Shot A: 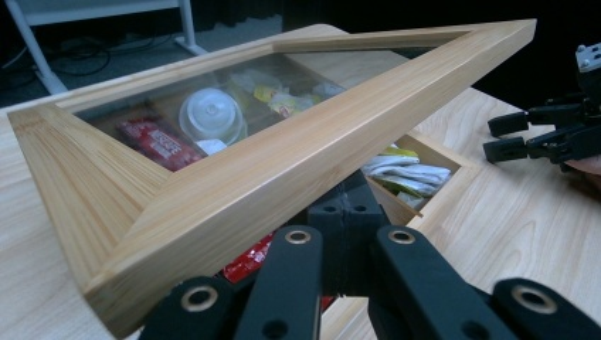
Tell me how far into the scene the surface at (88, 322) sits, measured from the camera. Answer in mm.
190 mm.
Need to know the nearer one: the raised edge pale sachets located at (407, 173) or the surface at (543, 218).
The raised edge pale sachets located at (407, 173).
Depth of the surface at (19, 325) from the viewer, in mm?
185 mm.
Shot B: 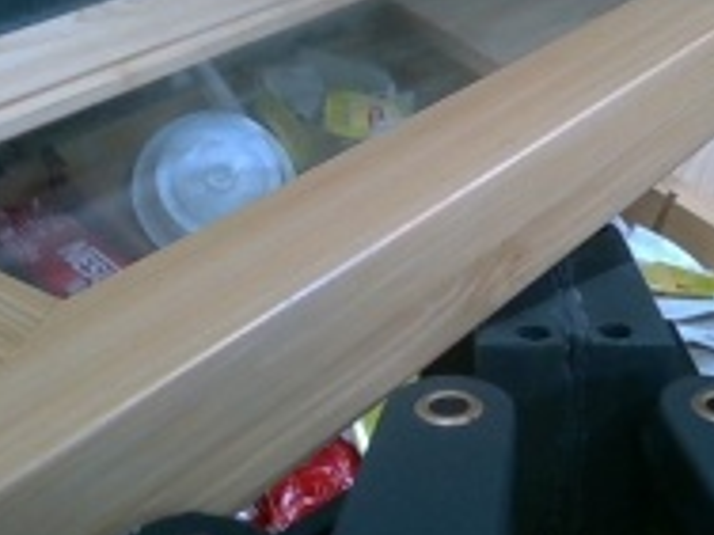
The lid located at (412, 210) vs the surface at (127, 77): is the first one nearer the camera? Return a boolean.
True
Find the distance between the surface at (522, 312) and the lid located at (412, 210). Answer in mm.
17 mm.
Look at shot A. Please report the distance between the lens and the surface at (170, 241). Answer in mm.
61 mm.
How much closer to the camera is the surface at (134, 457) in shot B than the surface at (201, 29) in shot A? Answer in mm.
2104 mm.
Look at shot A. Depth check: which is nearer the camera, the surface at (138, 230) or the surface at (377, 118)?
The surface at (138, 230).
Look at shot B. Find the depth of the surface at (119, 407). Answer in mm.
66 mm.
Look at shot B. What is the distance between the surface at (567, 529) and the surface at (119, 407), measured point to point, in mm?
45 mm.
